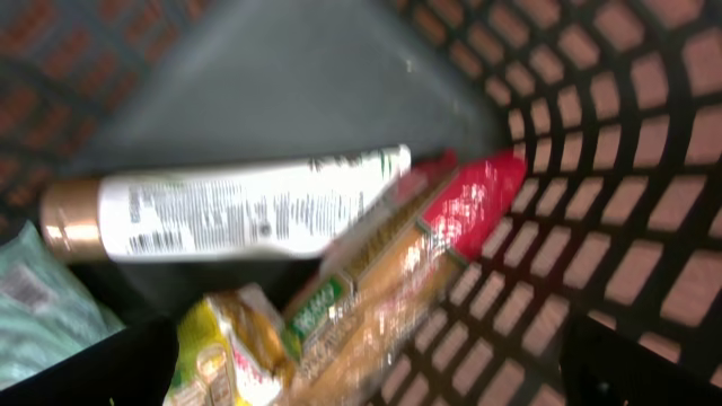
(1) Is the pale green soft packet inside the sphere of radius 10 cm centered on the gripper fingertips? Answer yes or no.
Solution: No
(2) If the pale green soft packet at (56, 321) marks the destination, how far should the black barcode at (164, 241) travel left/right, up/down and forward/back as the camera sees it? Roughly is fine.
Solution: Left 6 cm / down 5 cm / forward 0 cm
